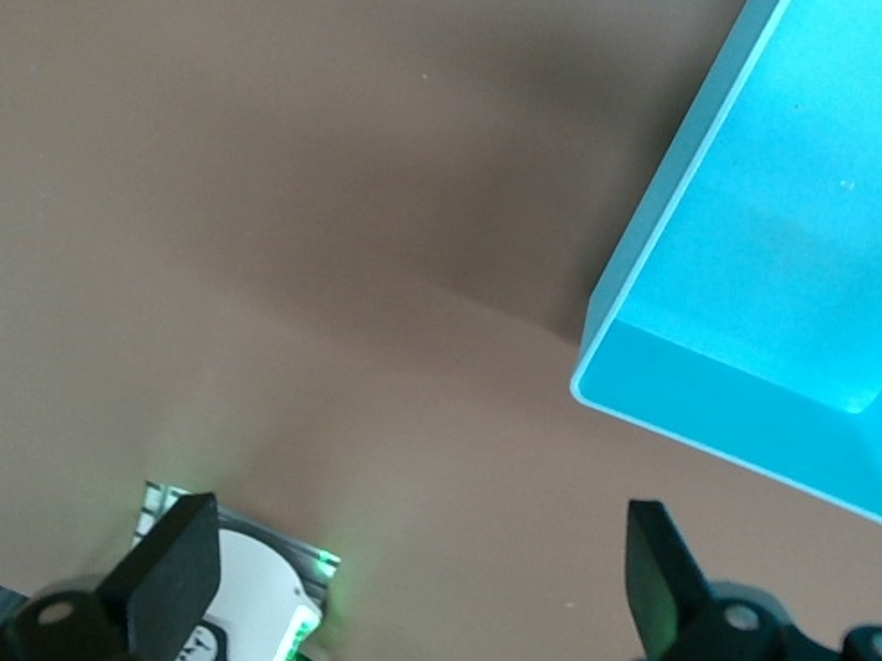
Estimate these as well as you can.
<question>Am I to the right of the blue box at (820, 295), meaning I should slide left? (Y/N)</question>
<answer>N</answer>
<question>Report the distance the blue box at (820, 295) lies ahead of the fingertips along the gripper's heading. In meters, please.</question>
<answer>The blue box at (820, 295) is 0.307 m ahead.</answer>
